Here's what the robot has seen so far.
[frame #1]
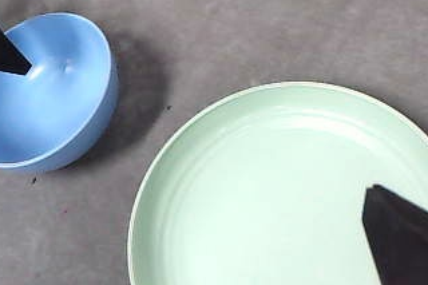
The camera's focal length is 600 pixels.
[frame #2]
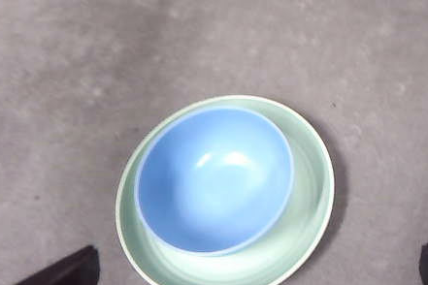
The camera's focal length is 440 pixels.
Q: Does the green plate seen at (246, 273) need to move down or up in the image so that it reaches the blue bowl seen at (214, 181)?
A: Up.
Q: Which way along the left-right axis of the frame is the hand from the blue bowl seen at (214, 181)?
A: Right.
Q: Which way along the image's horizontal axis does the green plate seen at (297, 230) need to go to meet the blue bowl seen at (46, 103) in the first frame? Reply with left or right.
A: Left.
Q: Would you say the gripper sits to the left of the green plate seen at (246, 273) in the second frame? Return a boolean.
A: False
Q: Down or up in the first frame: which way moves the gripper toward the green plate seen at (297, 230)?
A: Down.
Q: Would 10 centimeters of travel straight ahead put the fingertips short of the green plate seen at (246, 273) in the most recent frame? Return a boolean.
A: True
